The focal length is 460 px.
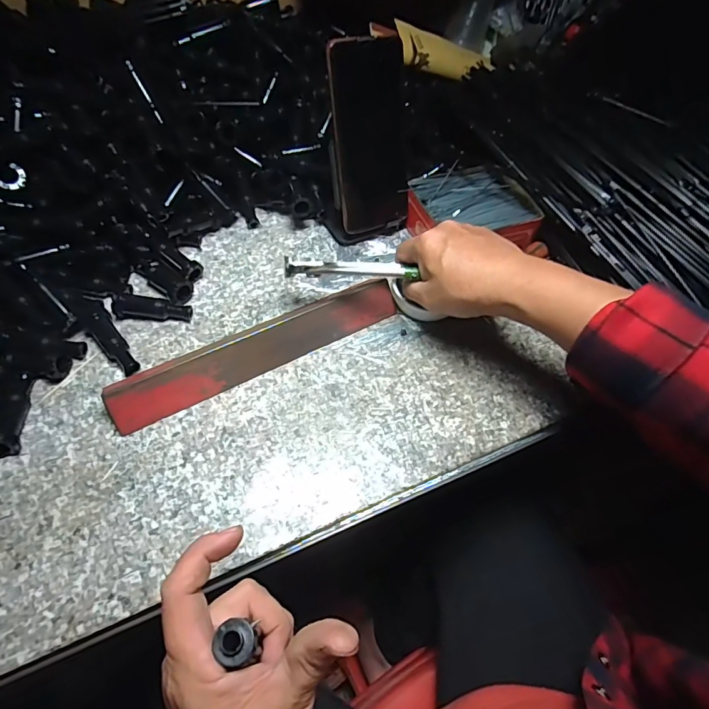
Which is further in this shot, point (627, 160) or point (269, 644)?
point (627, 160)

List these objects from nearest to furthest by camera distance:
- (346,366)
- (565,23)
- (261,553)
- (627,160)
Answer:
(261,553)
(346,366)
(627,160)
(565,23)

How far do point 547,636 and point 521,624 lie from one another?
0.082 ft

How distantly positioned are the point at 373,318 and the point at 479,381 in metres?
0.114

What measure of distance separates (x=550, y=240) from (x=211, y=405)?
38.1cm

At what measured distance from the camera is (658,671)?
0.343m

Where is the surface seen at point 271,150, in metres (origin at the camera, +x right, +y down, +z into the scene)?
(-0.093, -0.226, 0.511)

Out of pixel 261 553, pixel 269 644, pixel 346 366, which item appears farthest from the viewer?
pixel 346 366

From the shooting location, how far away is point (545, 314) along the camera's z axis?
1.047 ft

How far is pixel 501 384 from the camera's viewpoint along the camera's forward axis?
1.353ft

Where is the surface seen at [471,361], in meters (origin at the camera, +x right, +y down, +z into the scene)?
(0.107, 0.007, 0.424)

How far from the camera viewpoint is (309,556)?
0.914 m

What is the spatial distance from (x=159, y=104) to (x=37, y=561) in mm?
431

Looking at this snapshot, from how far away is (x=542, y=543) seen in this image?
50.3cm

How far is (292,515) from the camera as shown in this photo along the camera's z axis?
0.333 meters

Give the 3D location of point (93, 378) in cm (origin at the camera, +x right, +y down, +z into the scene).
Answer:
(-21.9, 2.0, 38.5)

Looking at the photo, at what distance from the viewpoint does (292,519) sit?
0.332 metres

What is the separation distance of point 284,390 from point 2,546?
21.9 centimetres

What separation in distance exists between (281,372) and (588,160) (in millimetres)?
369

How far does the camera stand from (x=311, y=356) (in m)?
0.415

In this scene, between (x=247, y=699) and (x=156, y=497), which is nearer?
(x=247, y=699)

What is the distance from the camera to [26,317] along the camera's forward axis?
0.387m

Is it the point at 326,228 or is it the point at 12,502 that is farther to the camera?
the point at 326,228
